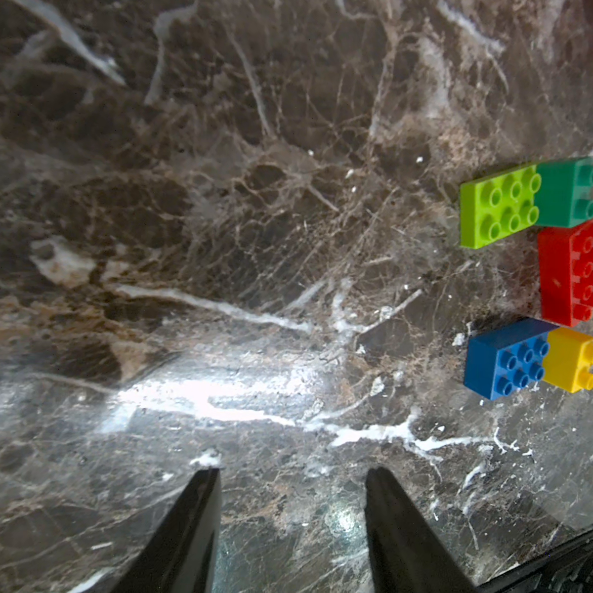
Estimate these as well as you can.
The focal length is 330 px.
Of the blue brick at (505, 353) and the yellow brick at (574, 355), which is smaller once you account for perspective?
yellow brick
Based on the photo, is the lime brick at (498, 208) too wide to grip with fingers that open to 1.9cm? True or false?
true
Image question: is the yellow brick at (574, 355) up or down from the lime brick at (498, 208)?
down
From the yellow brick at (574, 355), in which camera directions and by how much does the blue brick at (505, 353) lie? Left/right, up/down, forward/back please. [centimeters] Count right and up and forward as positive.
[-4.6, 0.2, -0.6]
